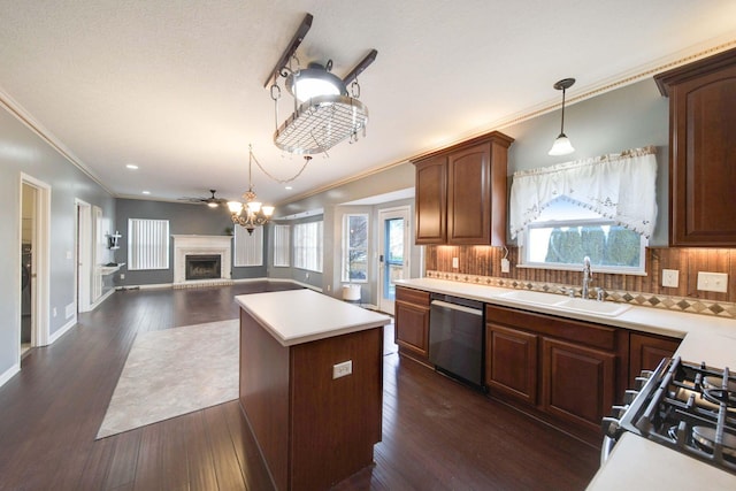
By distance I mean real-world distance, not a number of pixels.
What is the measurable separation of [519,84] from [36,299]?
18.9 ft

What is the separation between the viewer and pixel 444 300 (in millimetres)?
2816

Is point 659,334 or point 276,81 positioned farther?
point 276,81

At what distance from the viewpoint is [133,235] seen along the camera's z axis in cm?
795

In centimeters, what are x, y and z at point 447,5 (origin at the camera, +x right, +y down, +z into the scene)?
(43, -130, 152)

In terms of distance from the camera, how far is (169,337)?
3988 mm

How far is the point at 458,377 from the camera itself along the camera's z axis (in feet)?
9.05

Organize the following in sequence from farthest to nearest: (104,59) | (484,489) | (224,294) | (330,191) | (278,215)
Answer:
(278,215) → (224,294) → (330,191) → (104,59) → (484,489)

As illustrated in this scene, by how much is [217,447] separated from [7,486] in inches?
40.5

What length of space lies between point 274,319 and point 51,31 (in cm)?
222

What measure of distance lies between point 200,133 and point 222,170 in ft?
5.71

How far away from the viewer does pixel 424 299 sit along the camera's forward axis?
3027mm

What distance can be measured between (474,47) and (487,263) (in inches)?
80.4

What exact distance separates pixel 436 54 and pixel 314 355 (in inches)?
81.5

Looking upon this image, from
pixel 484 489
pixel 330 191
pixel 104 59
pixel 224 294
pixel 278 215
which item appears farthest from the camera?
pixel 278 215

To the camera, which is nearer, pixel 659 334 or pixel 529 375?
pixel 659 334

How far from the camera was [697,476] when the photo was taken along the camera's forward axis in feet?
1.88

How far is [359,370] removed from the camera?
1.67m

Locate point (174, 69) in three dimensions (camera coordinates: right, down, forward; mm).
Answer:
(-1435, -1303, 2082)

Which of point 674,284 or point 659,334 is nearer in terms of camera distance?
point 659,334

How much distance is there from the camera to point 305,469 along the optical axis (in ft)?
4.86

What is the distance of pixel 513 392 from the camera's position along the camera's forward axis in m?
2.25

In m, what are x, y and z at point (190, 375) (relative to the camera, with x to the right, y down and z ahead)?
(-1.82, 1.33, 2.88)
